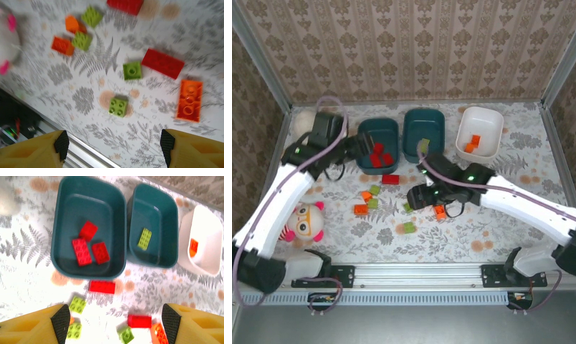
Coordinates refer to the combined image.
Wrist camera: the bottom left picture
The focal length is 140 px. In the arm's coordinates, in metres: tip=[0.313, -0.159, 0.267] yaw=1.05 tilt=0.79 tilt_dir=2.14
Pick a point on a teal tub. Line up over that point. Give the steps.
Teal tub: pixel (70, 207)
Where the gripper would land: (69, 297)
Gap right in the picture ≈ -0.014 m
Gap up in the picture ≈ 0.229 m
Picture right, in the arm's axes = (cos(yaw), sin(yaw)) = (cos(1.05), sin(1.05)) = (0.498, 0.867)
Picture up, in the arm's axes = (-sin(yaw), cos(yaw)) = (-0.867, 0.498)
Move = gap right · picture right + gap up · picture up = -0.014 · (0.498, 0.867) + 0.229 · (-0.867, 0.498) = (-0.206, 0.102) m
New position = tip + move = (0.313, -0.159) + (-0.206, 0.102) = (0.107, -0.057) m
Distance to move = √((-0.206)² + 0.102²) = 0.230 m
Lined up already (within 0.02 m)? 0.230 ≥ 0.02, so no
